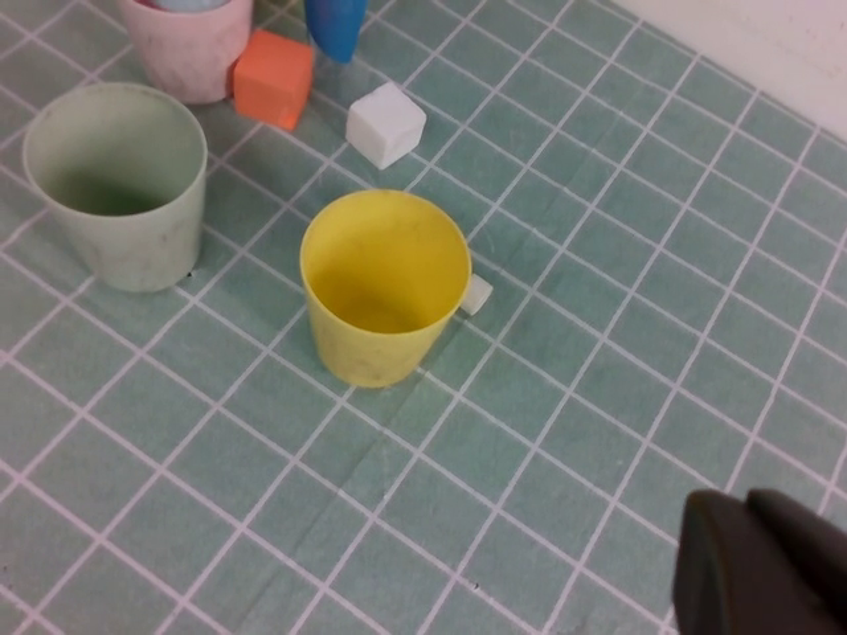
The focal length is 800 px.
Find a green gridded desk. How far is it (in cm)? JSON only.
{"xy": [635, 278], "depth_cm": 49.4}
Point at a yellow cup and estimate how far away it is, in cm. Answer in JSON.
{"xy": [381, 285], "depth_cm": 43.6}
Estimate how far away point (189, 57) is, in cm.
44.4
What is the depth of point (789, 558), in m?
0.091
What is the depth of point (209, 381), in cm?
41.4
